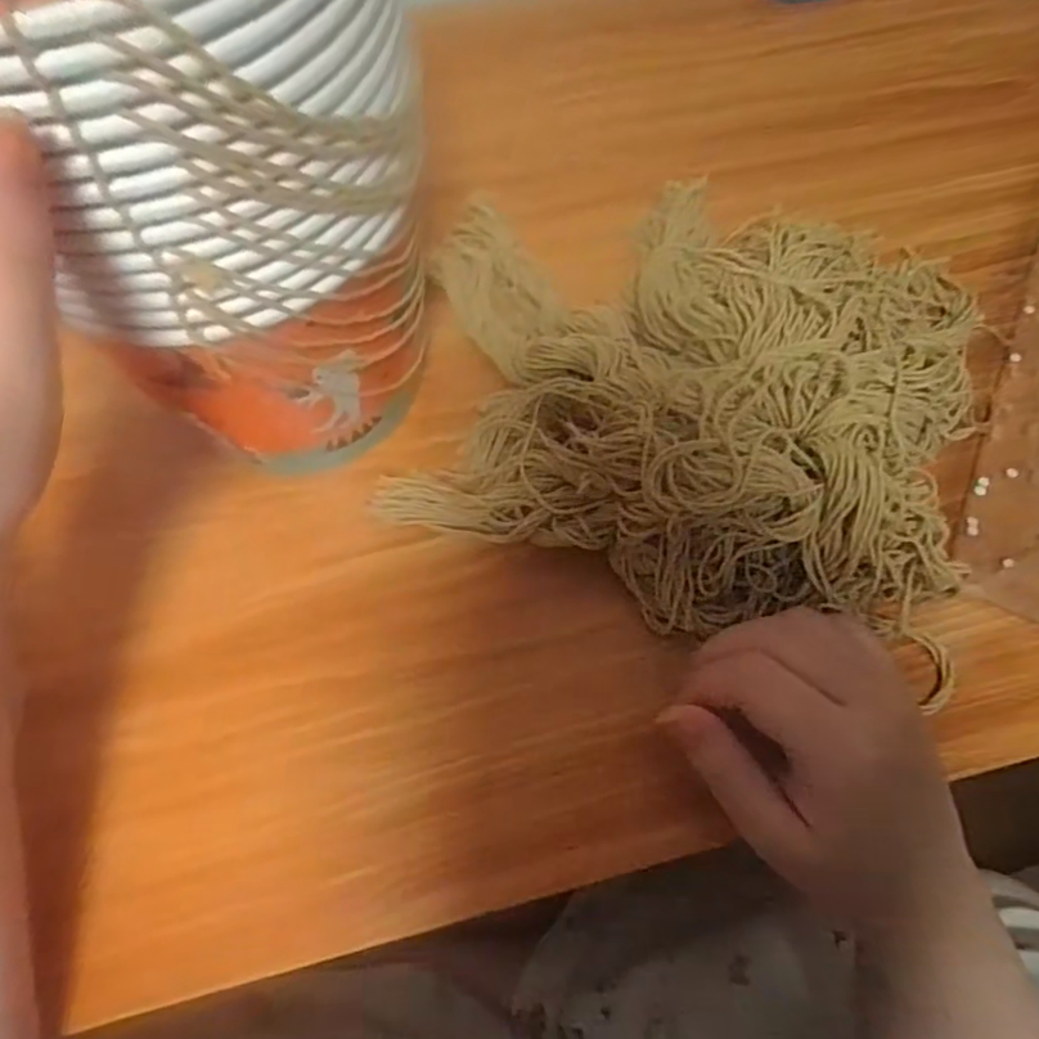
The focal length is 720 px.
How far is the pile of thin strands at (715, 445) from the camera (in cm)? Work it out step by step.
Opposite edges: (375, 503), (953, 669)
Real size ≈ 28.6 cm
Size in the image = √((953 - 375)² + (669 - 503)²) = 601 px
Depth = focal length × real size / size in the image = 720 × 28.6 / 601 = 34.3 cm
